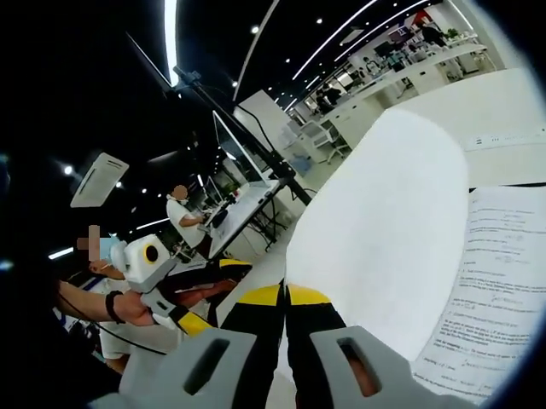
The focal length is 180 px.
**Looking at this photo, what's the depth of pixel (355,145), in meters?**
2.51 meters.

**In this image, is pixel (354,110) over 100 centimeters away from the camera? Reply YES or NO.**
YES.

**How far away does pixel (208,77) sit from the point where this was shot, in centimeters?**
263 centimeters.

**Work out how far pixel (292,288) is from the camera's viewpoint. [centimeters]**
10 centimeters.

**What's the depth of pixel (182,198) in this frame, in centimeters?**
211 centimeters.

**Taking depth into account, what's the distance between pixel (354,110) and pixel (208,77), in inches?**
109 inches.

